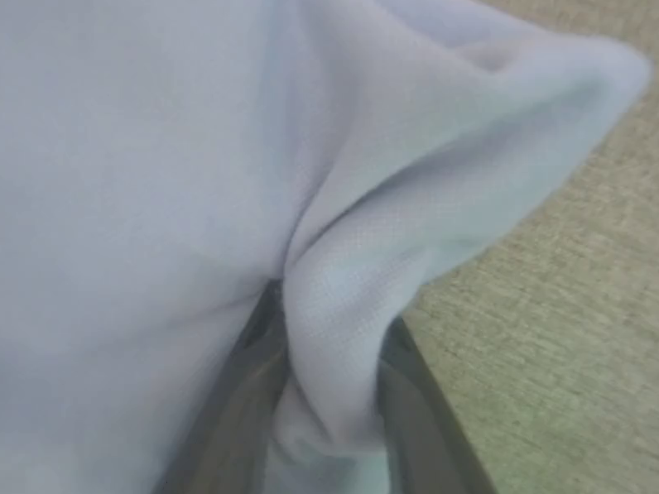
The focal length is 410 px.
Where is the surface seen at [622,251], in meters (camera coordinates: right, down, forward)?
(0.058, 0.001, 0.082)

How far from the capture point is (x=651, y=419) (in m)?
0.085

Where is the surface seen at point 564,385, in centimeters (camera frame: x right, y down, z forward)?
(4.9, 2.9, 8.6)

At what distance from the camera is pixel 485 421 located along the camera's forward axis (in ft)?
0.289

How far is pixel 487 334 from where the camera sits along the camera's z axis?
87 millimetres

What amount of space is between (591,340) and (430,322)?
0.032 m

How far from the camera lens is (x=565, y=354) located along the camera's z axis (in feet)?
0.280

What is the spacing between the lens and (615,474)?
0.284 ft

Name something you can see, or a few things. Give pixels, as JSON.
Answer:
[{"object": "garment", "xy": [28, 160]}]

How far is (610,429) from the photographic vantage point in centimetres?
8.6

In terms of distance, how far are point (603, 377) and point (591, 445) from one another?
0.049ft

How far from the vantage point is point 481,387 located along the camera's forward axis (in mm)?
88

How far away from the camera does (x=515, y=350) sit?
0.086 m
